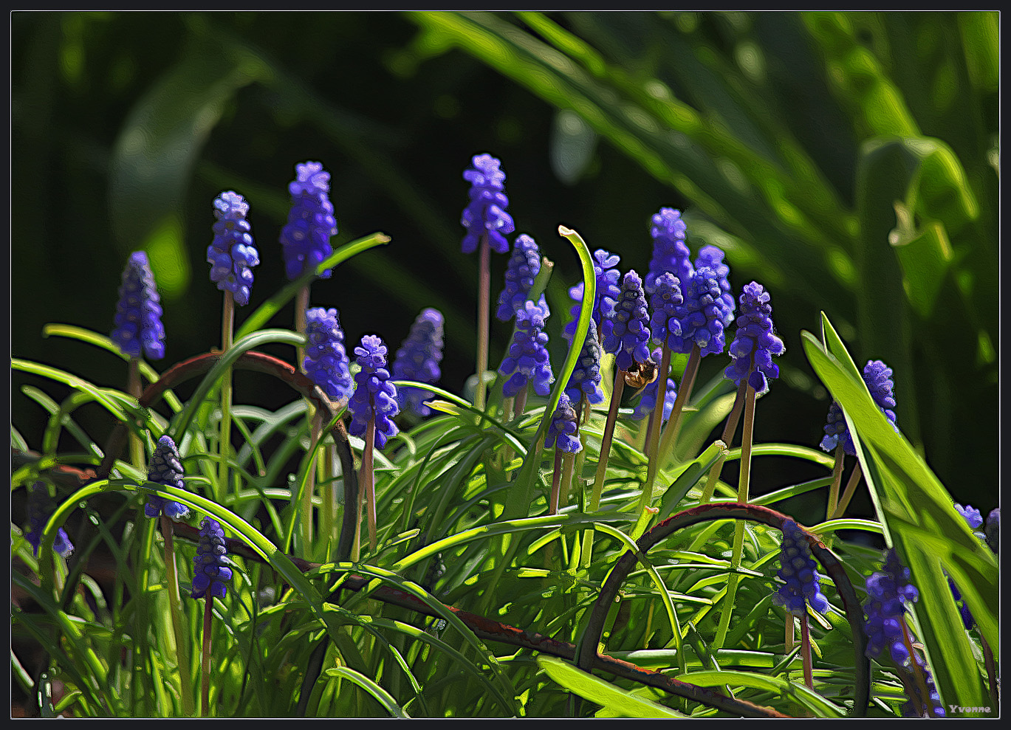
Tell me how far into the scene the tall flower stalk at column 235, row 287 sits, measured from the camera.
Close to 46.6cm.
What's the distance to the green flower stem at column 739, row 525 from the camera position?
Depth: 42.9cm.
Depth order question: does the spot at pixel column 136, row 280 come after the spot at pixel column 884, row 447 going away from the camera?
Yes.
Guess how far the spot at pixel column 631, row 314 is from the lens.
It's about 41.4cm away.
